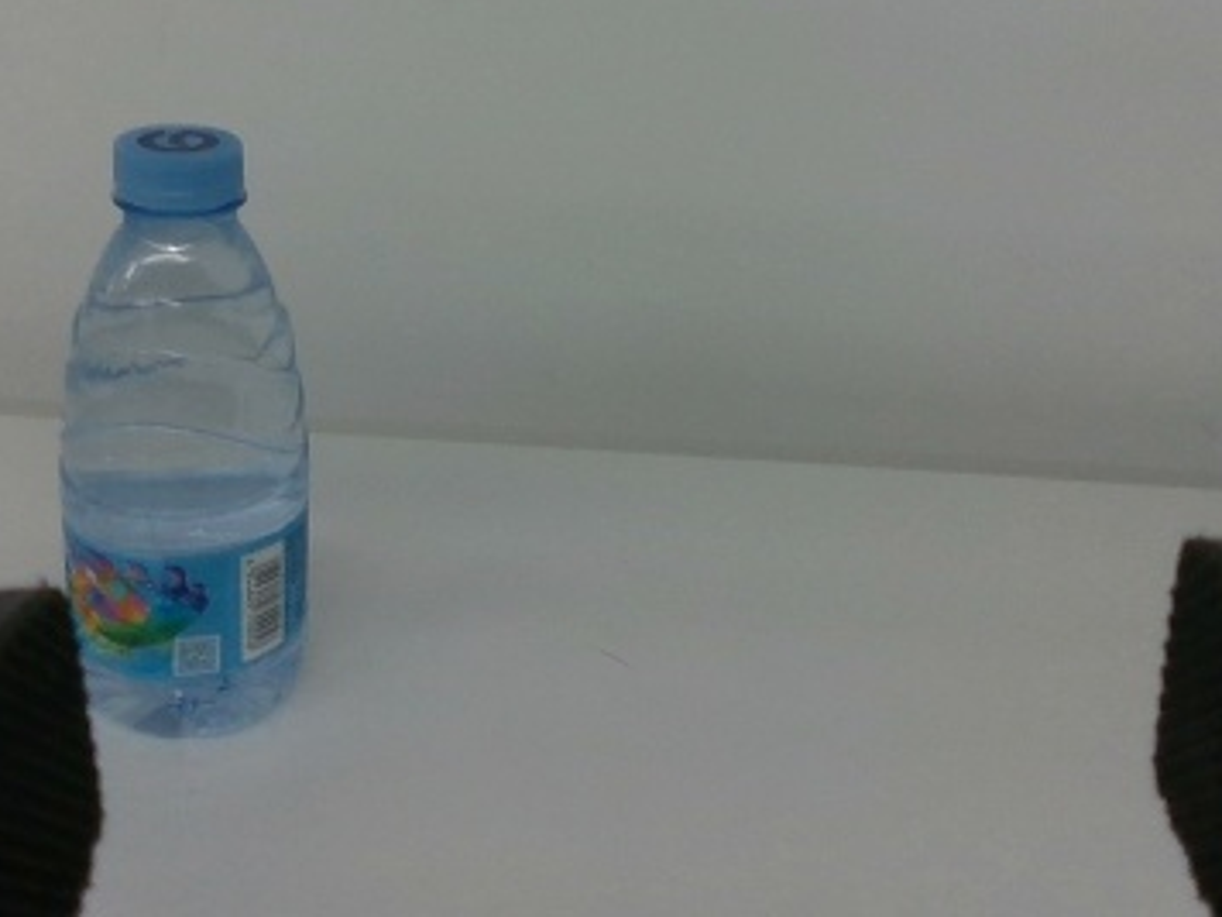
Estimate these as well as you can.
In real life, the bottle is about 6.6 inches long.
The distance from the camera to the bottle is 16.4 inches.
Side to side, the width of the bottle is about 2.5 inches.
